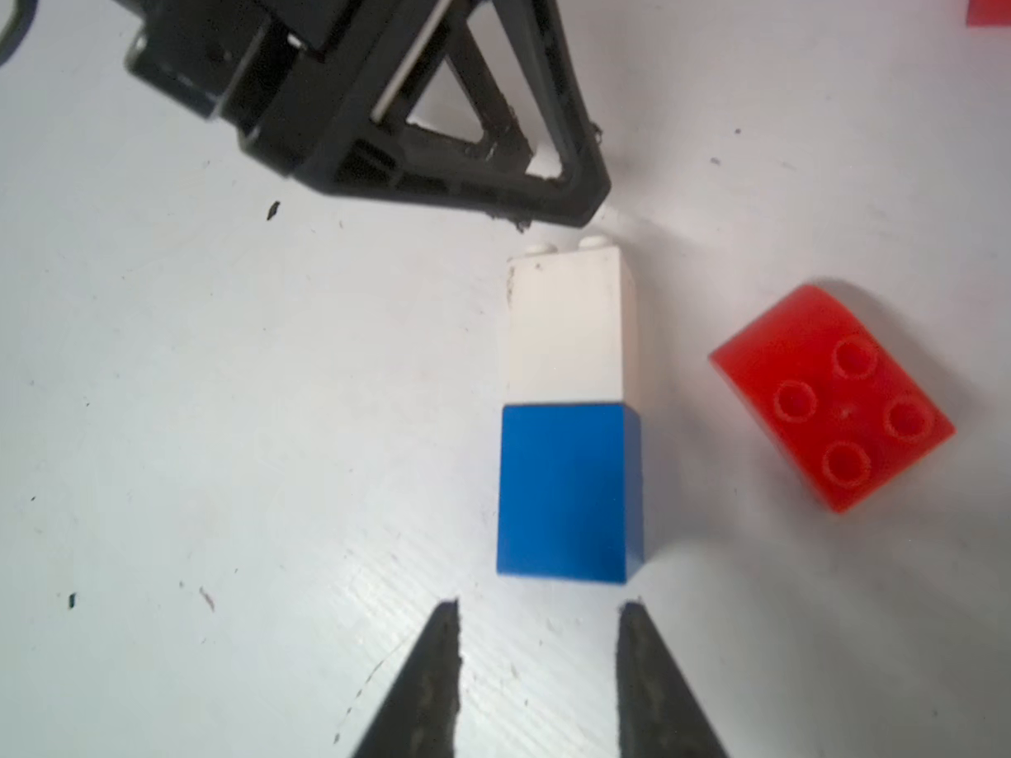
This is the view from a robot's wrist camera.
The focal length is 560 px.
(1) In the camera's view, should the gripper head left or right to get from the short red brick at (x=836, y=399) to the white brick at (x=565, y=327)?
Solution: left
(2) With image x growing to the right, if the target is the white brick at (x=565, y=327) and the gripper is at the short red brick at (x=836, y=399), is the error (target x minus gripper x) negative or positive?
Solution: negative
